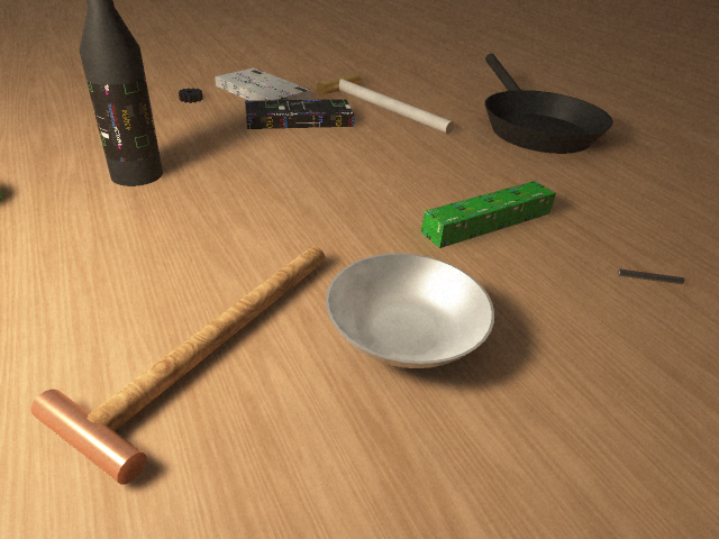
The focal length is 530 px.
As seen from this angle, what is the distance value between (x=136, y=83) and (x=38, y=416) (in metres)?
0.469

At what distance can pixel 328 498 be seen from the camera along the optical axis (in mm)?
417

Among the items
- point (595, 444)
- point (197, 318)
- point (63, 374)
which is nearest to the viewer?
point (595, 444)

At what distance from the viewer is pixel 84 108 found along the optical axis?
1027 millimetres

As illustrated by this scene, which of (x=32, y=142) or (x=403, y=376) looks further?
(x=32, y=142)

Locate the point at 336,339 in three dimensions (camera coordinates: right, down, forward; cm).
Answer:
(-2.4, 7.4, 55.8)

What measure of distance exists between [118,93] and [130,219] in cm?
16.9

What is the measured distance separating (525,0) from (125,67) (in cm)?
202.6

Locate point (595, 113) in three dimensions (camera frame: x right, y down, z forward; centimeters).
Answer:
(46.9, -30.9, 105.6)

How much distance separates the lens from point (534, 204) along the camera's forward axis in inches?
29.96

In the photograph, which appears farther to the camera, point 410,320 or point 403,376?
point 410,320

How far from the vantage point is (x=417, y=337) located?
56.1 cm

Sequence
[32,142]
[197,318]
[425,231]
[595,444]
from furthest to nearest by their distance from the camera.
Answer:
[32,142] → [425,231] → [197,318] → [595,444]

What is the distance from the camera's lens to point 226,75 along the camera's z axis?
1162mm

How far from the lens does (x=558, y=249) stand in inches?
28.28

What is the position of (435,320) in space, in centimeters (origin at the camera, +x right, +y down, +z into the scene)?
(8.3, 5.6, 58.4)

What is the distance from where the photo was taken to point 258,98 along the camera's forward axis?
42.55 inches

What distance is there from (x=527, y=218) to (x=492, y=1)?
1.759 metres

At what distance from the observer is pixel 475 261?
0.687m

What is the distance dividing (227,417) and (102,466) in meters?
0.104

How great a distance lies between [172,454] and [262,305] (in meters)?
0.180

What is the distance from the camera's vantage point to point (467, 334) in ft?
1.802
